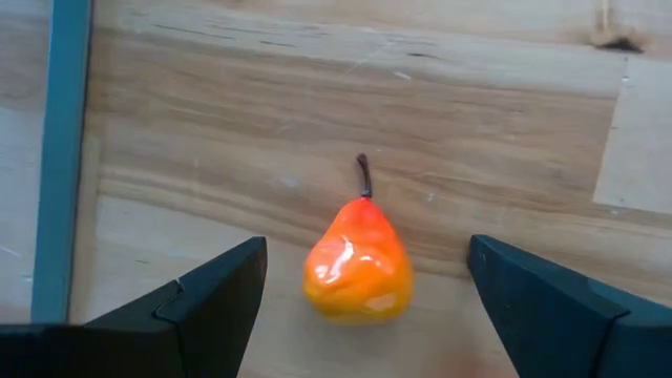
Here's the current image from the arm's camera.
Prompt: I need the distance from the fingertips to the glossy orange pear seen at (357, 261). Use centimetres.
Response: Distance from the fingertips to the glossy orange pear seen at (357, 261): 1.5 cm.

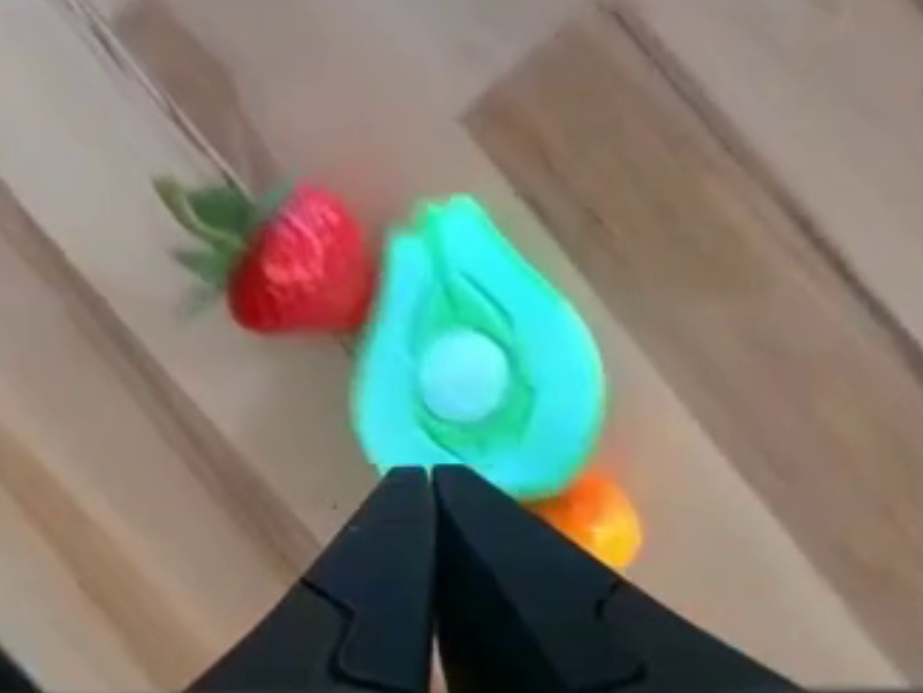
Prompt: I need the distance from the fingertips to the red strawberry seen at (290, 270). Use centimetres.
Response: Distance from the fingertips to the red strawberry seen at (290, 270): 7.5 cm.

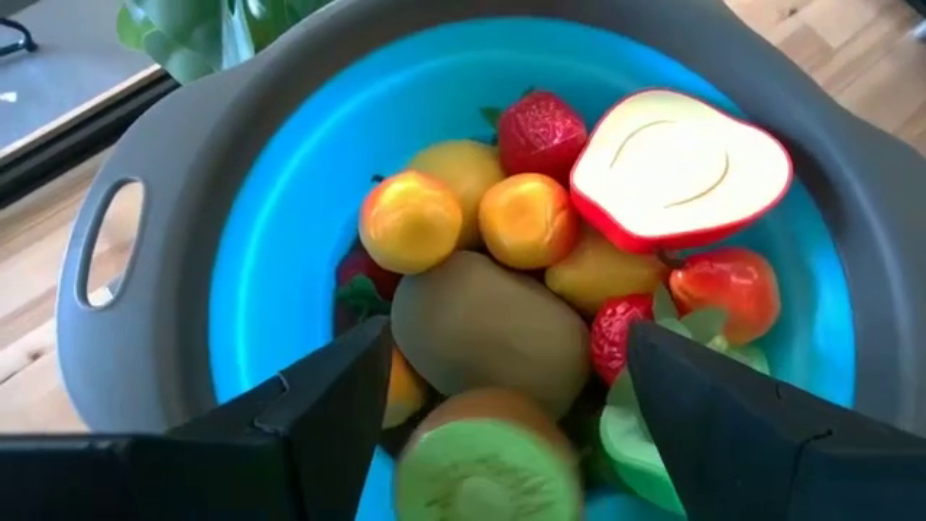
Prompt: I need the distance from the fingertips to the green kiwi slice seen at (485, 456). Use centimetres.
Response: Distance from the fingertips to the green kiwi slice seen at (485, 456): 3.1 cm.

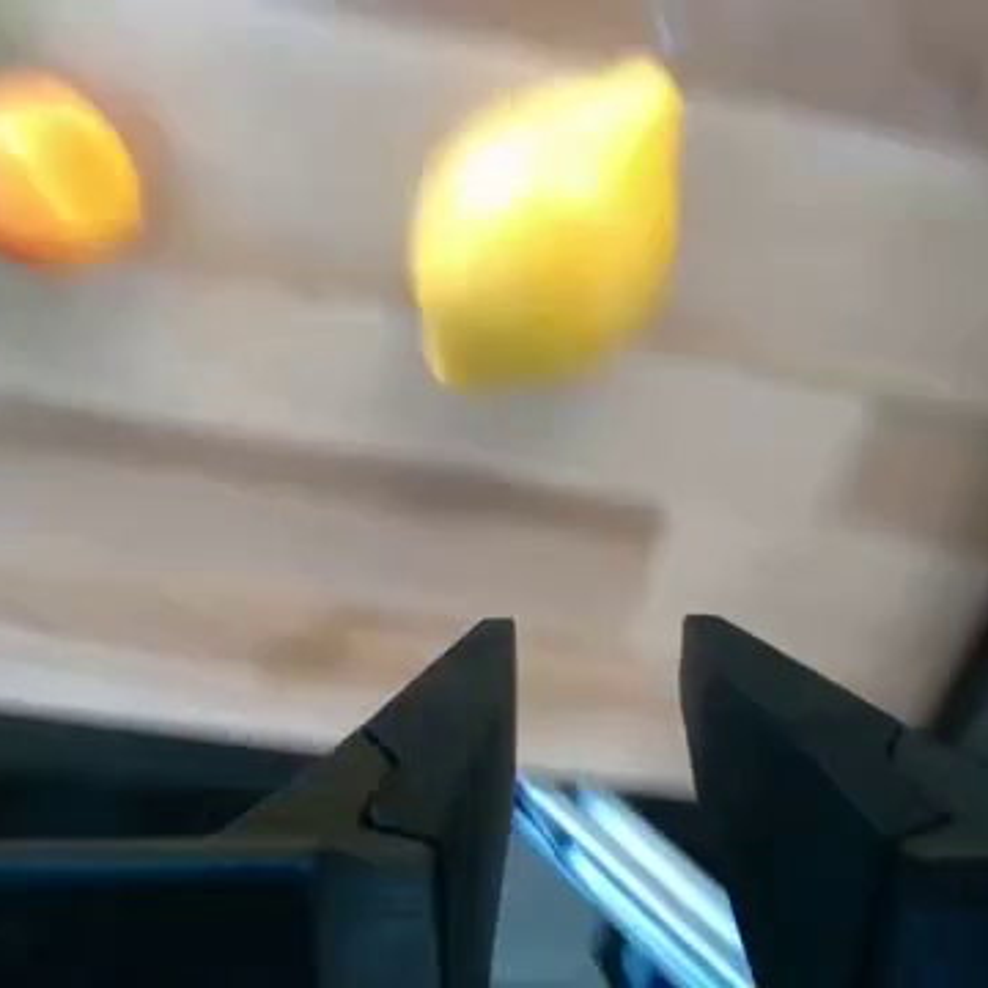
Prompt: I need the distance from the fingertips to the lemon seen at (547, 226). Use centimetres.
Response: Distance from the fingertips to the lemon seen at (547, 226): 6.8 cm.

